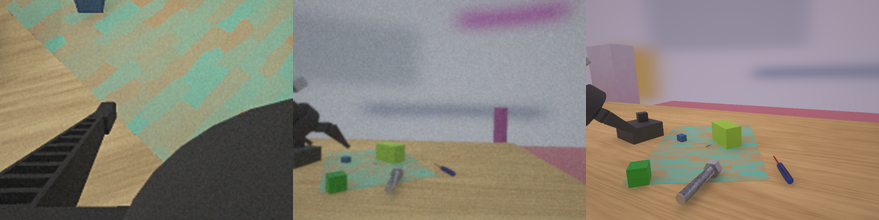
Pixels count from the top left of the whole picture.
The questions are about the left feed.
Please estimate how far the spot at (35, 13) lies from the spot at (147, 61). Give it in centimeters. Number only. 13.8
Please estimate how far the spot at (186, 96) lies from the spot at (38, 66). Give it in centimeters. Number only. 14.1
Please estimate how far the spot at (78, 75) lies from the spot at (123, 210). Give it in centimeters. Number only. 22.2
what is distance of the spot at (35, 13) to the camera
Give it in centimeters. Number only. 31.6
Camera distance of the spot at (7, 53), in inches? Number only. 11.5
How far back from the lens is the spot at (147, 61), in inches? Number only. 10.9
